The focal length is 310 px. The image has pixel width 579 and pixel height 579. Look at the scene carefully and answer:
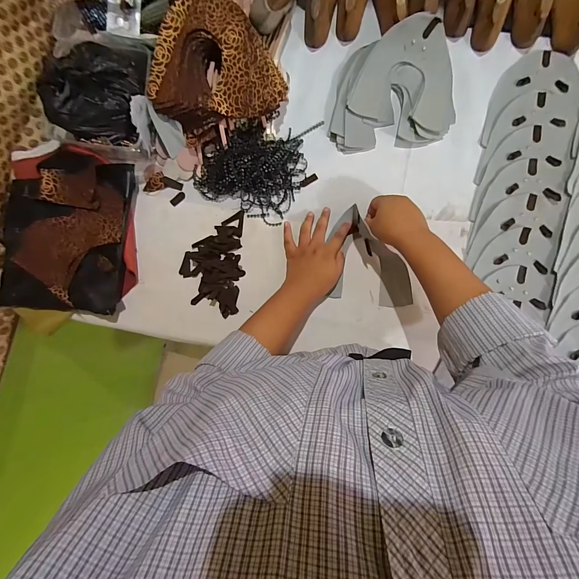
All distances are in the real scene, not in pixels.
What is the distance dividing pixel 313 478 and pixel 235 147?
0.472 m

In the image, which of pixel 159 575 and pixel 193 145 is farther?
pixel 193 145

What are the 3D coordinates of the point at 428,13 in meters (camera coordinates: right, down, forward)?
(0.209, -0.414, 0.463)

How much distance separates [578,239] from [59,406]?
1.164m

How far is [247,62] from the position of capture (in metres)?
0.447

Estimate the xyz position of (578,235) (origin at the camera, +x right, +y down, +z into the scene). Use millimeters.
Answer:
(437, -82, 468)

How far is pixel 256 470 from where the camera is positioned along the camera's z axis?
0.167 m

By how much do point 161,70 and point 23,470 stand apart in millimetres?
910

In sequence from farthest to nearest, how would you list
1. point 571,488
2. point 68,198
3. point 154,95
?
point 68,198 → point 154,95 → point 571,488

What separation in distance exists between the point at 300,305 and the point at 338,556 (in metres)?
0.309

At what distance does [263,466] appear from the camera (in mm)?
170

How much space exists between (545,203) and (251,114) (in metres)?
0.467

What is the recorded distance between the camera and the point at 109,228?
19.47 inches

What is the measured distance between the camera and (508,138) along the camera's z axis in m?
0.488

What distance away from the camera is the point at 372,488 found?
15.7 cm

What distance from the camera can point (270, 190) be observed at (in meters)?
0.507

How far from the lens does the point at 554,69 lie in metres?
0.486

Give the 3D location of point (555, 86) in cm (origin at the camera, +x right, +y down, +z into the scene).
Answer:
(41.6, -31.7, 48.3)

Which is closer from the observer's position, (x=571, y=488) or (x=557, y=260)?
(x=571, y=488)

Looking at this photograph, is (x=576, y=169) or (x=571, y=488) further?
(x=576, y=169)

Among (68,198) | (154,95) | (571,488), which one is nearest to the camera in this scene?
(571,488)

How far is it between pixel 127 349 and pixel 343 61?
3.301 feet

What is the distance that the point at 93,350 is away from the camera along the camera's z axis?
2.970ft
